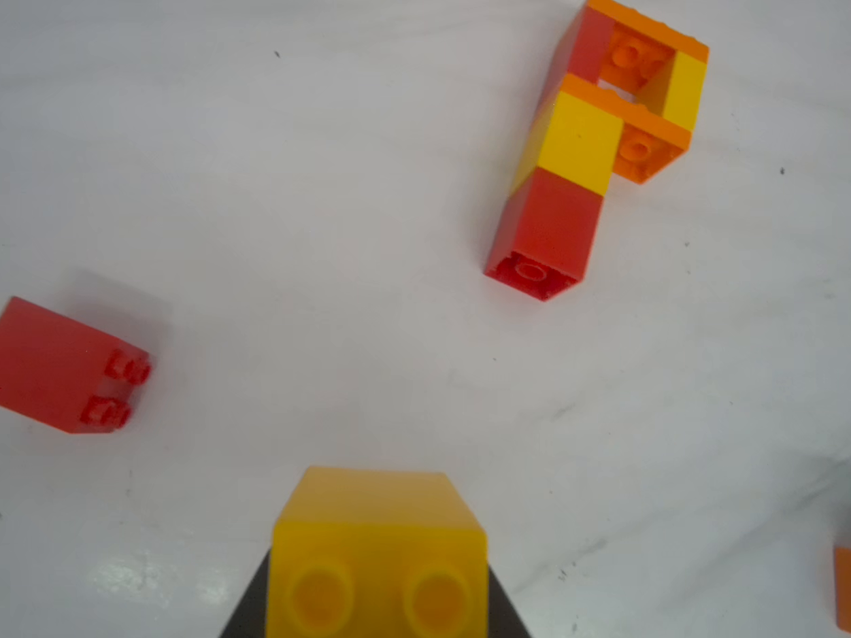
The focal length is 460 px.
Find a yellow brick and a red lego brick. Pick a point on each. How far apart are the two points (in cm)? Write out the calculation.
Yellow brick: pixel (377, 593), depth ≈ 6.5 cm
Red lego brick: pixel (60, 372), depth ≈ 15.1 cm
Difference in the image plane ≈ 10.6 cm
Depth difference = 15.1 - 6.5 = 8.6 cm
Total distance = √(difference in the image plane² + depth difference²) = √(10.6² + 8.6²) = 13.6 cm
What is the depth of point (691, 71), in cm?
21.4
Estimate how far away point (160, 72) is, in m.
0.213
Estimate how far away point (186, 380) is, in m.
0.185
